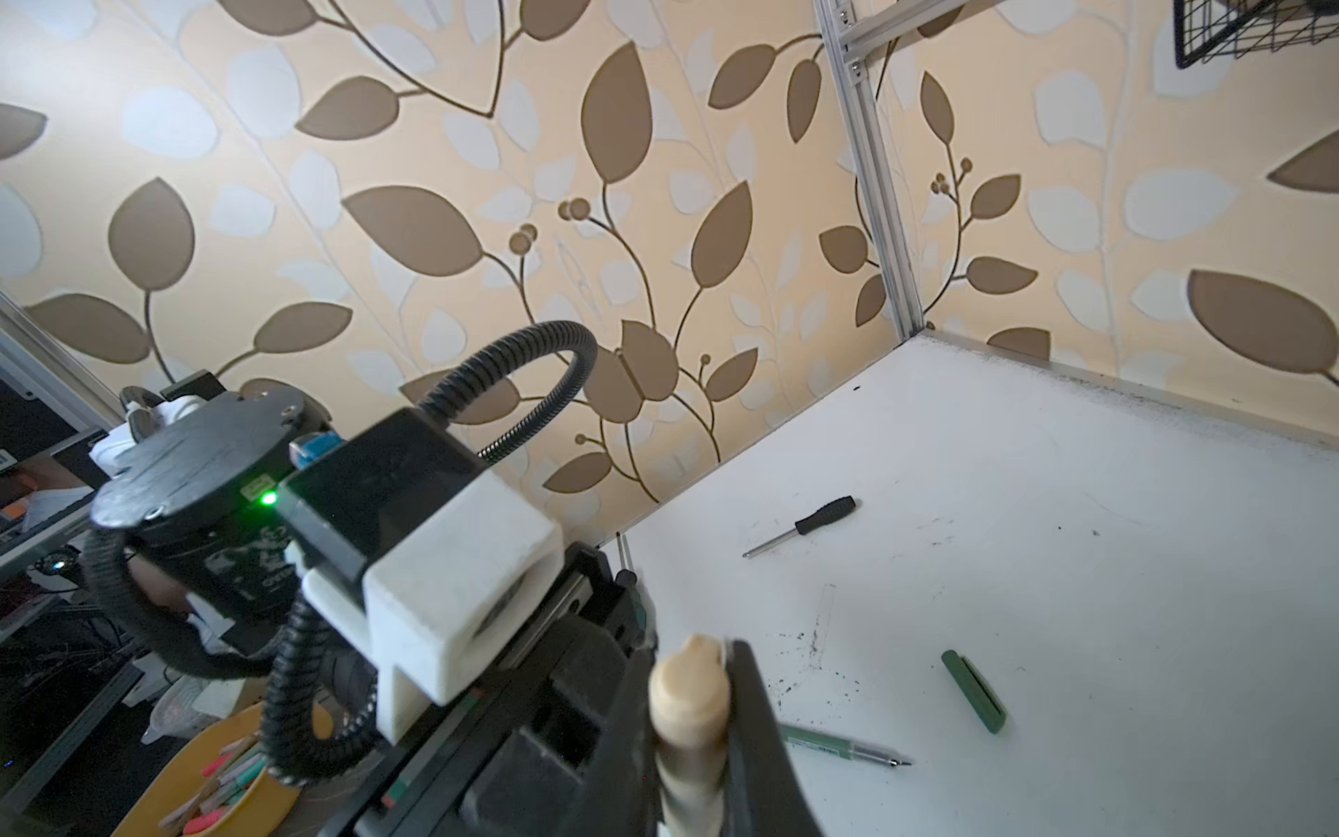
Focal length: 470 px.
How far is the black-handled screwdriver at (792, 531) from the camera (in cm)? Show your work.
Real span ≈ 14.7 cm
Edge pixels: (743, 556), (855, 500)
Apparent span = √((855 − 743)² + (556 − 500)²) = 125 px
Distance = focal length × real span / apparent span = 470 × 14.7 / 125 = 55.3 cm
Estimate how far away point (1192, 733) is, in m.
0.294
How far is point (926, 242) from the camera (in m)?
0.724
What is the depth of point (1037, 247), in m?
0.565
